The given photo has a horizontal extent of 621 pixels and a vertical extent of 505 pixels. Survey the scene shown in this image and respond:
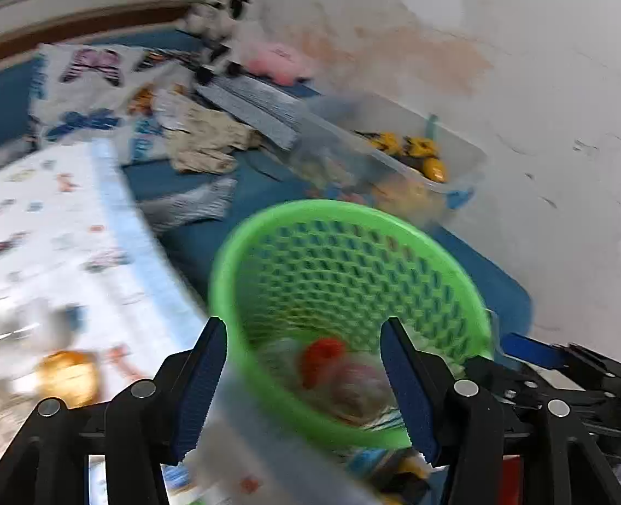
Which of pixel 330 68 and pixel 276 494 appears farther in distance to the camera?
pixel 330 68

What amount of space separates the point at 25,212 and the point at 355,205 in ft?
1.315

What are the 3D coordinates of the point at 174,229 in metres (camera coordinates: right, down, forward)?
(-0.312, -0.051, 0.730)

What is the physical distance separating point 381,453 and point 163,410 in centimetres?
43.4

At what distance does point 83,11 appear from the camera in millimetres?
1070

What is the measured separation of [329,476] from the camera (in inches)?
7.29

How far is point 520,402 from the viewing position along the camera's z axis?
0.145 m

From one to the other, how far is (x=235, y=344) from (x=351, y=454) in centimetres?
30.9

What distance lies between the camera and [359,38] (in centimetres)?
85.4

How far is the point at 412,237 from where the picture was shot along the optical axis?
38.2 centimetres

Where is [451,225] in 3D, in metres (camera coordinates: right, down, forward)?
(0.408, -0.076, 0.911)

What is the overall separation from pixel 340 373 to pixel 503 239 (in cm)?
65.3

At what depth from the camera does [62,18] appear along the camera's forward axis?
0.966 m

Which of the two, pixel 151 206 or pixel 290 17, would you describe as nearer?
pixel 151 206

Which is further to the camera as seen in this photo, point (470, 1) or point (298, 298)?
point (470, 1)

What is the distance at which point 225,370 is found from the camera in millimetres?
227

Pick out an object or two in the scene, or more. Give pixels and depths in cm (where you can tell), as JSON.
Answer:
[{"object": "orange wrapper", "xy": [65, 371], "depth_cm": 17.6}, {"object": "green mesh basket", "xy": [344, 209]}]

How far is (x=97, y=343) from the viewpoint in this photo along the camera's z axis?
21.7cm
